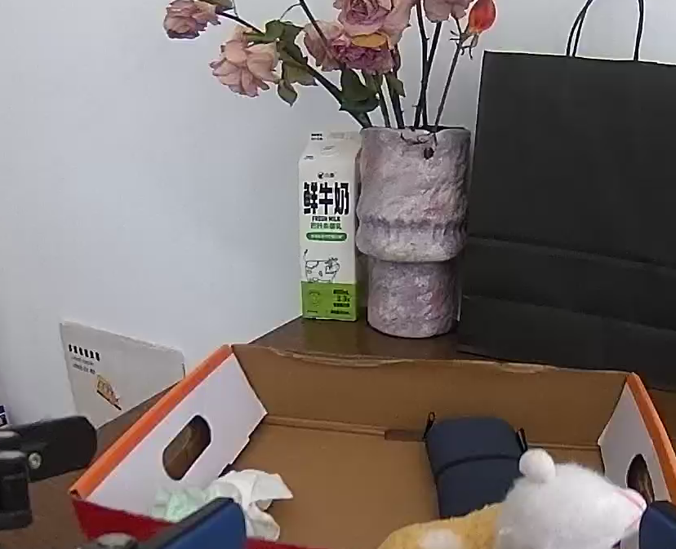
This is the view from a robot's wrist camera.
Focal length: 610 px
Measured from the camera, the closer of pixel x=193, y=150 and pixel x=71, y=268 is pixel x=193, y=150.
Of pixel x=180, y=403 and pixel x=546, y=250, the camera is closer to pixel x=180, y=403.
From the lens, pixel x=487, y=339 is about 64 centimetres away.
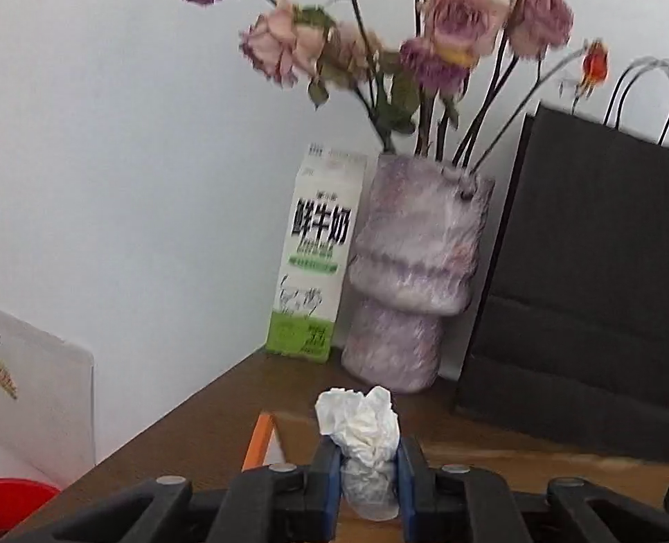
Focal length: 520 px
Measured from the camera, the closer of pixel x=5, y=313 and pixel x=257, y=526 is pixel x=257, y=526.
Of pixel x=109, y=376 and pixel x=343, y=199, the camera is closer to pixel x=343, y=199.
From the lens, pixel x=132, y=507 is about 8 centimetres away.
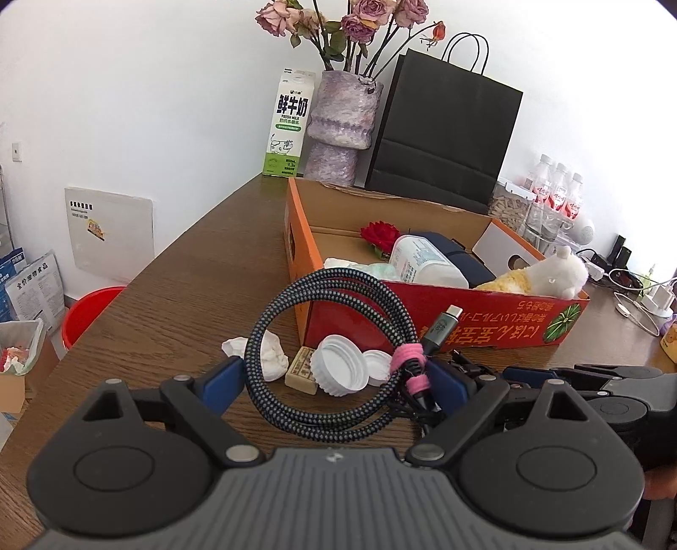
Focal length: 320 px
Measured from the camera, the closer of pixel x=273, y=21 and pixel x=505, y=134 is pixel x=273, y=21.
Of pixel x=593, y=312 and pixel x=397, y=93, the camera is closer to pixel x=593, y=312.
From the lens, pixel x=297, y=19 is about 38 centimetres away.
